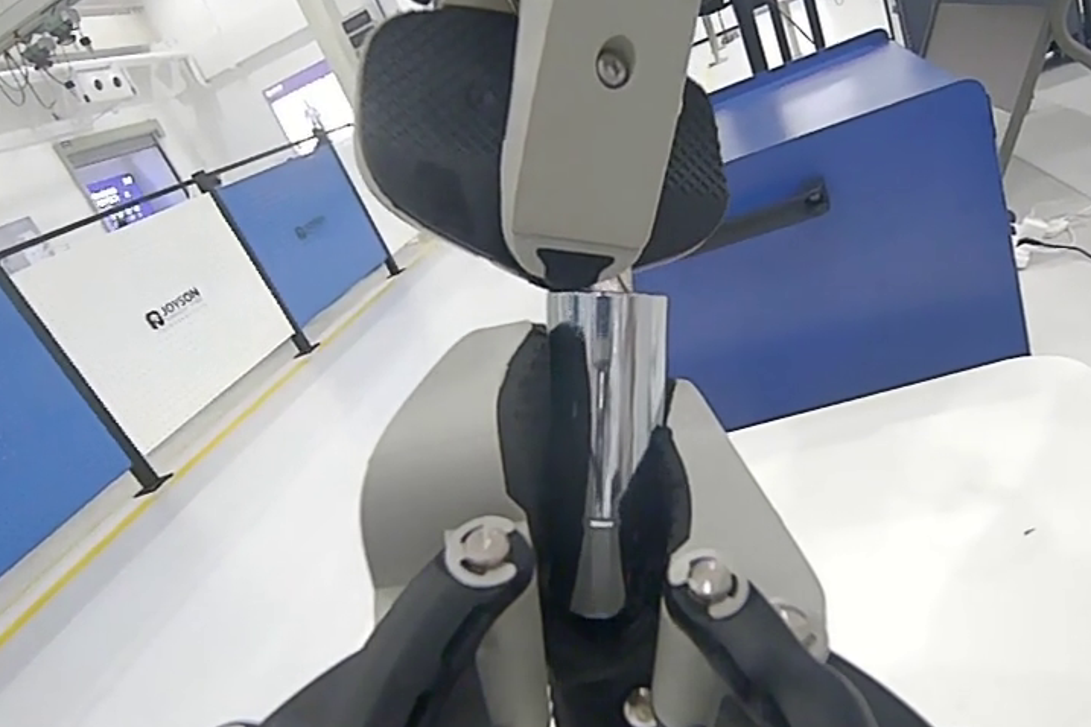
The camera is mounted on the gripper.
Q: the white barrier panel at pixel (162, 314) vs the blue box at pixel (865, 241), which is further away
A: The white barrier panel
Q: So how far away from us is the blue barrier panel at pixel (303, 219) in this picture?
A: 478.4 cm
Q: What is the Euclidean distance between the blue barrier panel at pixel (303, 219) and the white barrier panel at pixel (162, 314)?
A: 141.1 cm
